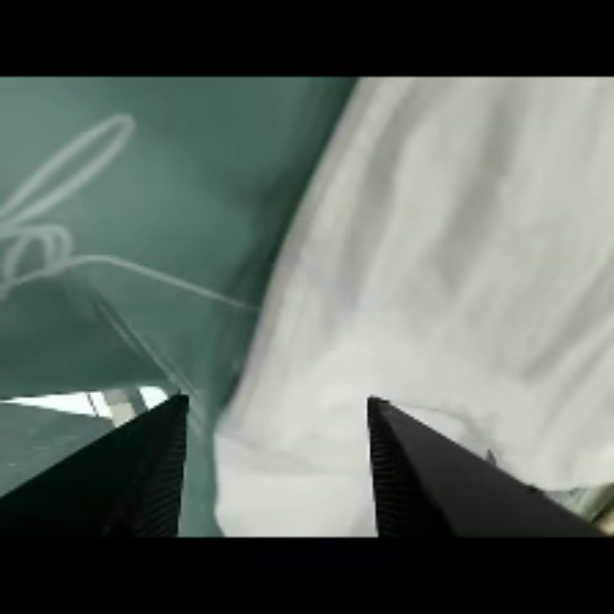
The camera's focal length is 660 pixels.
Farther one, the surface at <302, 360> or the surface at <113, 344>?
surface at <302, 360>
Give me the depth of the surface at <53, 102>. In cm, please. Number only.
11.6
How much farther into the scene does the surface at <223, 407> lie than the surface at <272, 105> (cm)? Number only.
5.8
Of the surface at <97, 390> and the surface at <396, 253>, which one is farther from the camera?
surface at <396, 253>
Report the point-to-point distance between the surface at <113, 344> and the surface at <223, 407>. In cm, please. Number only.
5.6
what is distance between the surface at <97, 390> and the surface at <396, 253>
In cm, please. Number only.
10.6
